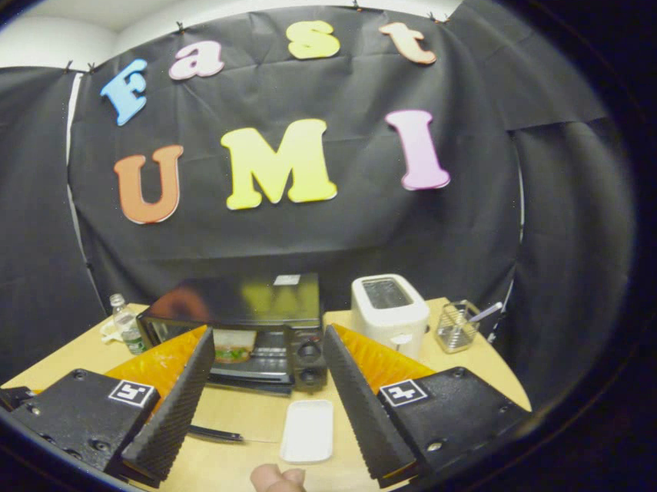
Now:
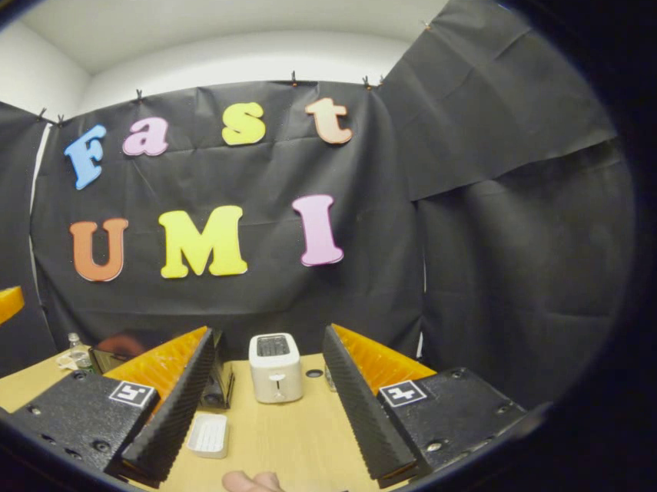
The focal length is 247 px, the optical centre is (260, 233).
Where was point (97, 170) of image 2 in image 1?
[140, 101]
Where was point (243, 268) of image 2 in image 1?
[331, 192]
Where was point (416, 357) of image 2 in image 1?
[496, 315]
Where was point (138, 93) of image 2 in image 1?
[179, 25]
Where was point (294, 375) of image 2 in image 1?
[420, 337]
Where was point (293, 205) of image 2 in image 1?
[387, 119]
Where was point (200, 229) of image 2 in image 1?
[274, 147]
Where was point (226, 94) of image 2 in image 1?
[284, 15]
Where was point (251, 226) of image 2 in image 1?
[338, 142]
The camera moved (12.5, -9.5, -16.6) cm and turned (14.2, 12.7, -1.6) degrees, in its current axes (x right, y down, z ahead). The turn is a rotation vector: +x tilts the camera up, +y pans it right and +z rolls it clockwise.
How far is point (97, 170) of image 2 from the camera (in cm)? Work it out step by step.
In image 1: (140, 101)
Lens distortion: too large to triangulate
Estimated depth ≈ 96.7 cm
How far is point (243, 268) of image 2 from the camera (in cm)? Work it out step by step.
In image 1: (331, 192)
Lens distortion: too large to triangulate
Estimated depth ≈ 93.9 cm
